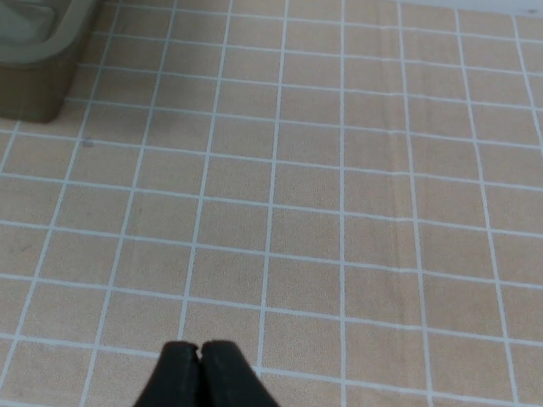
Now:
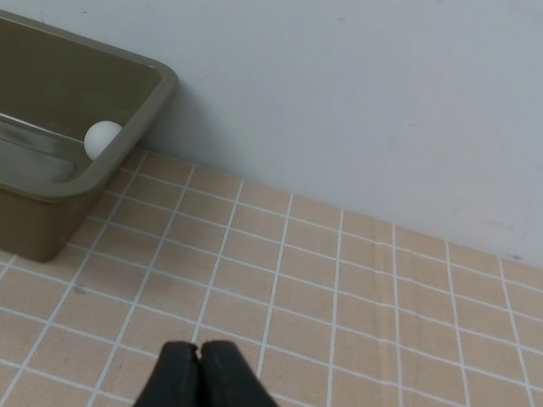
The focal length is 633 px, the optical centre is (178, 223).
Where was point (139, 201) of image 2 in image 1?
[129, 36]
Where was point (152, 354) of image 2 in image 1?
[168, 192]
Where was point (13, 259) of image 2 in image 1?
[17, 125]
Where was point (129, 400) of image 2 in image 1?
[154, 238]
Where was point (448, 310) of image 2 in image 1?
[460, 85]
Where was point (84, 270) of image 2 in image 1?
[88, 122]
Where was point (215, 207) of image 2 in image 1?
[208, 25]
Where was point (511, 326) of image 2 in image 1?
[525, 89]
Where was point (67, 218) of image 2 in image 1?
[57, 76]
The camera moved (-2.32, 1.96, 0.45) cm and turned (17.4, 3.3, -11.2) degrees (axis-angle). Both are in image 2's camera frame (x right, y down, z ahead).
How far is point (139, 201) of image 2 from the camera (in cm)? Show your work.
Match in image 1: (129, 36)
Lens distortion: small
Without the rotation = (129, 36) rotated by (-17.4, -3.3, 11.2) degrees = (113, 223)
Parallax in x = 113 - 139 = -26 px
Pixels from centre = 113 - 178 = -65 px
Depth = (focal length * move right - pixels from centre * move ahead) / parallax = (633 * (-2.32) - (-65) * 0.45) / (-26) = (-1468.56 - (-29.25)) / (-26) = -1439.31 / (-26) = 55.4 cm
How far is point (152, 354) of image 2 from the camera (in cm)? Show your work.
Match in image 1: (168, 192)
Lens distortion: small
Without the rotation = (168, 192) rotated by (-17.4, -3.3, 11.2) degrees = (118, 382)
Parallax in x = 118 - 152 = -34 px
Pixels from centre = 118 - 178 = -60 px
Depth = (focal length * move right - pixels from centre * move ahead) / parallax = (633 * (-2.32) - (-60) * 0.45) / (-34) = (-1468.56 - (-27)) / (-34) = -1441.56 / (-34) = 42.4 cm
